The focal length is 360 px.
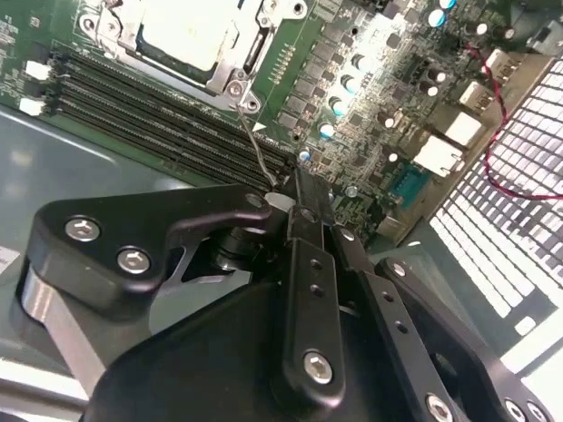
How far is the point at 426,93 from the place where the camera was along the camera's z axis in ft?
0.658

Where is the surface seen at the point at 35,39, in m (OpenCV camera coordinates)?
(-0.132, -0.092, 0.190)

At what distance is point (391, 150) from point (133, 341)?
18.6 cm

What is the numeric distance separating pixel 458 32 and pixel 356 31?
56mm

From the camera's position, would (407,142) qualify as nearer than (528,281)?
No

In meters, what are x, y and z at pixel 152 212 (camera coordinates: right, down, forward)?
(-0.031, 0.000, 0.087)

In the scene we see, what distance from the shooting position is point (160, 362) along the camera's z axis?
2.38 inches

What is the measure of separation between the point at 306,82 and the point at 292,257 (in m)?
0.134

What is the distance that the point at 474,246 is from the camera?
171mm

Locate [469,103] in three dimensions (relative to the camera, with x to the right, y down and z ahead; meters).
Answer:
(0.105, -0.060, 0.198)

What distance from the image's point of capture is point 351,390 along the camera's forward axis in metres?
0.071

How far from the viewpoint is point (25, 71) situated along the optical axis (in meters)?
0.197

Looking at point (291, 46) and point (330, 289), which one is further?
point (291, 46)

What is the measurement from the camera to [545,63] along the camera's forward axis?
0.172 meters

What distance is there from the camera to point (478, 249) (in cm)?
16.8

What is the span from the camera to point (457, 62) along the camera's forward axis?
19.8 cm

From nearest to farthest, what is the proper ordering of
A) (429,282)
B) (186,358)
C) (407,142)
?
(186,358) → (429,282) → (407,142)

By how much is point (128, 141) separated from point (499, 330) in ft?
0.705

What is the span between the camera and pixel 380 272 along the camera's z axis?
0.119 metres

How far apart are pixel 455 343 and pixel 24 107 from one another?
0.740ft

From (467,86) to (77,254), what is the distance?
20.5 cm

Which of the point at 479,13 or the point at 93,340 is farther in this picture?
the point at 479,13

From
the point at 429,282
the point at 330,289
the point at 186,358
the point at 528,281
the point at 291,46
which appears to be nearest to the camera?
the point at 186,358
